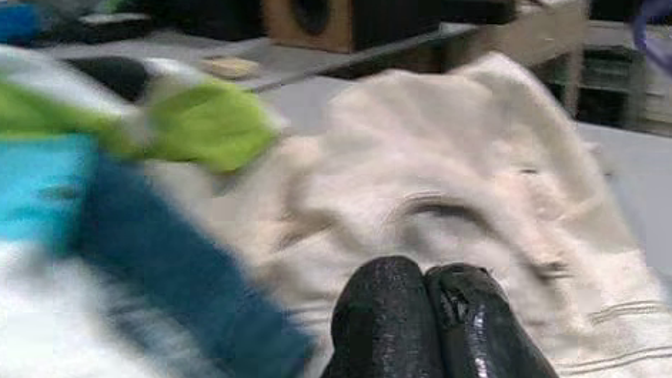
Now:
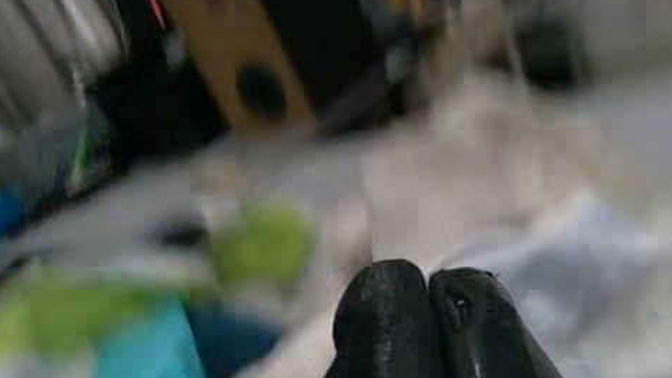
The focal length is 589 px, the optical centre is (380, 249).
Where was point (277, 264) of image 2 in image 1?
[222, 154]
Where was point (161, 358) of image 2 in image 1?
[32, 181]
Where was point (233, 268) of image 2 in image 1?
[174, 139]
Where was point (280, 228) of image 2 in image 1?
[239, 119]
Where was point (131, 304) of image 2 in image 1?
[35, 119]
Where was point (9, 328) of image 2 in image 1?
out of view
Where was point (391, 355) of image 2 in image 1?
on the gripper
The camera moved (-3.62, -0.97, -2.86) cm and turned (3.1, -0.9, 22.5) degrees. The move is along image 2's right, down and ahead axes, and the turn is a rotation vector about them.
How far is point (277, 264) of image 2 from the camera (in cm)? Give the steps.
In image 1: (222, 154)
Lens distortion: small
With the camera's turn undone = (222, 154) rotated by (-3.1, 0.9, -22.5) degrees = (214, 251)
Parallax in x = 214 - 277 = -63 px
Pixels from centre = 214 - 380 = -166 px
Depth = (focal length × move right - pixels from centre × move ahead) / parallax = (589 × (-3.62) - (-166) × (-2.86)) / (-63) = (-2132.18 - 474.76) / (-63) = -2606.94 / (-63) = 41.4 cm
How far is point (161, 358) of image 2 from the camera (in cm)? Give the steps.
In image 1: (32, 181)
Lens distortion: small
With the camera's turn undone = (32, 181) rotated by (-3.1, 0.9, -22.5) degrees = (50, 348)
Parallax in x = 50 - 161 = -111 px
Pixels from centre = 50 - 380 = -330 px
Depth = (focal length × move right - pixels from centre × move ahead) / parallax = (589 × (-3.62) - (-330) × (-2.86)) / (-111) = (-2132.18 - 943.8) / (-111) = -3075.98 / (-111) = 27.7 cm
